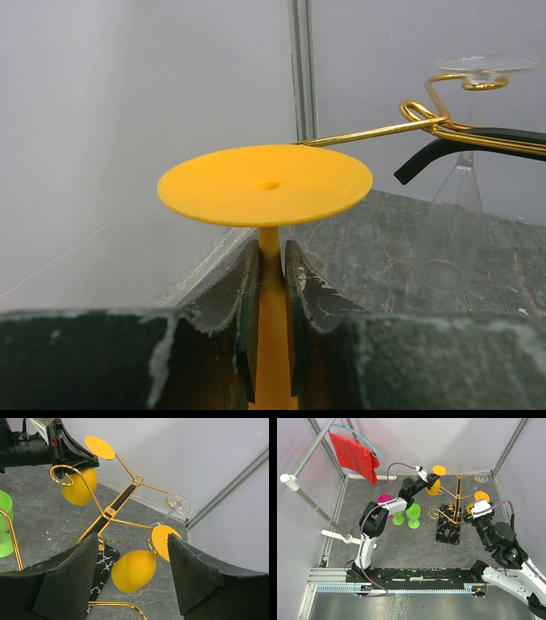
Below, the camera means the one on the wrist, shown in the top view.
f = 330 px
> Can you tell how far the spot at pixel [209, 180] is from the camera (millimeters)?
approximately 116 millimeters
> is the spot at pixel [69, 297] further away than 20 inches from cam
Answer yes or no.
no
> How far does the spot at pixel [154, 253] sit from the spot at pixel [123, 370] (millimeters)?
approximately 413 millimeters
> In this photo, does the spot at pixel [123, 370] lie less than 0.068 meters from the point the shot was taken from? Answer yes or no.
yes
